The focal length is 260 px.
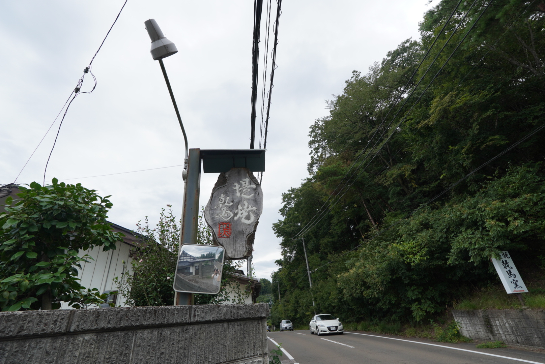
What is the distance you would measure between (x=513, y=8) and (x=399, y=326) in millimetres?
13701

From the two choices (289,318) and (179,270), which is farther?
(289,318)

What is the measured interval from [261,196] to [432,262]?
34.3 ft

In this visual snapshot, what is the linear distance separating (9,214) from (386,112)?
21606mm

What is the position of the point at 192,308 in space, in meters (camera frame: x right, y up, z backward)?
(-0.66, -1.04, -2.15)

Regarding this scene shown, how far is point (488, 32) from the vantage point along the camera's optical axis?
9180 millimetres

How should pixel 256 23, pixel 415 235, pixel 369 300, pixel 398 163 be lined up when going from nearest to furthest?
pixel 256 23 → pixel 415 235 → pixel 369 300 → pixel 398 163

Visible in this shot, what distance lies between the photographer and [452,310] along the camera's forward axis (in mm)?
10344

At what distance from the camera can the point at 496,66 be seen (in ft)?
41.7

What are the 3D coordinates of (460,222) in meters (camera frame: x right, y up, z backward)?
(7.32, -1.57, -10.16)

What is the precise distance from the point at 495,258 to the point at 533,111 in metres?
6.88

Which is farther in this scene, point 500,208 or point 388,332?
point 388,332

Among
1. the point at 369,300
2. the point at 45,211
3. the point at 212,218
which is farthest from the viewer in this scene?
the point at 369,300

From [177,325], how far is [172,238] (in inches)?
80.9

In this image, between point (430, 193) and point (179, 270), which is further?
point (430, 193)

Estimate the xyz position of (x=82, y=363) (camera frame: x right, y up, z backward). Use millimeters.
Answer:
(-1204, -1149, -1654)

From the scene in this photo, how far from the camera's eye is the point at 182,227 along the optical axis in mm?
3227

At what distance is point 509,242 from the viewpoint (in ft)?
26.8

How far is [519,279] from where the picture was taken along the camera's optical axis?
777cm

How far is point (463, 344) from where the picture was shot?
28.5 feet

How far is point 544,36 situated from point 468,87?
3.46 meters

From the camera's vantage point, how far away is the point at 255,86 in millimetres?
5730

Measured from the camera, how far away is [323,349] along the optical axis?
9742 millimetres
